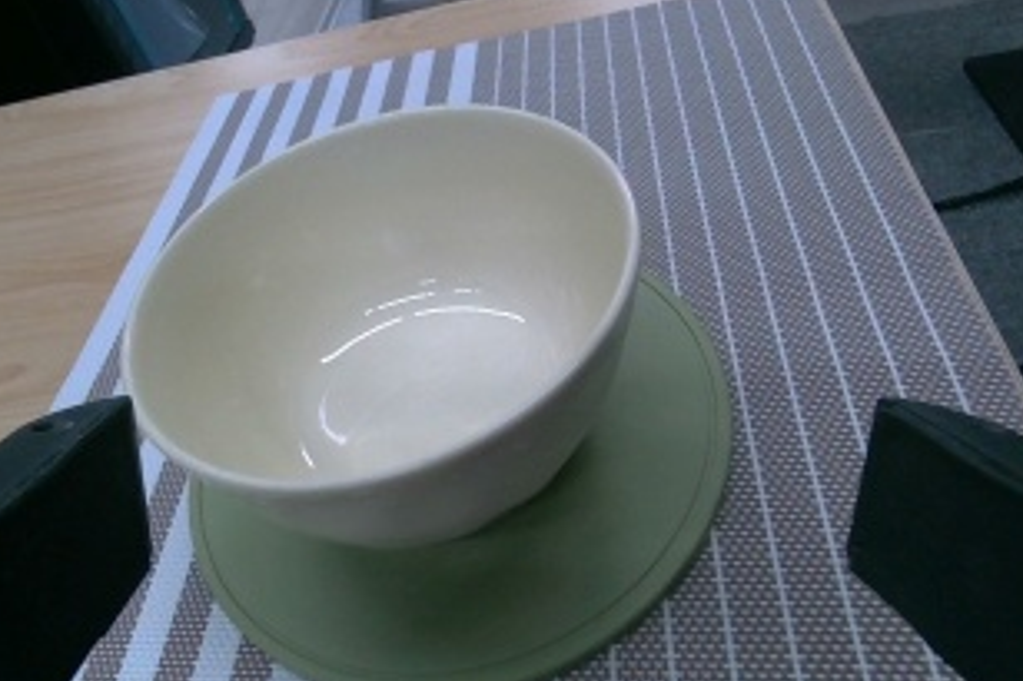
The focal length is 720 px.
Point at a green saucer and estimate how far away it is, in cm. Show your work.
Position in the image: (440, 622)
Edge pixels: (248, 635), (727, 421)
Span in pixels = √((727 - 248)² + (635 - 421)²) = 525 px
Actual span ≈ 13.6 cm
Distance = focal length × actual span / span in pixels = 720 × 13.6 / 525 = 18.7 cm
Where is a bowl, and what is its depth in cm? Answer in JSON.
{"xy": [376, 323], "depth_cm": 22.4}
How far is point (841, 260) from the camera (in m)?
0.219
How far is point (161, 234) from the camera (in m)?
0.329
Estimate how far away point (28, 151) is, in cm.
42.9
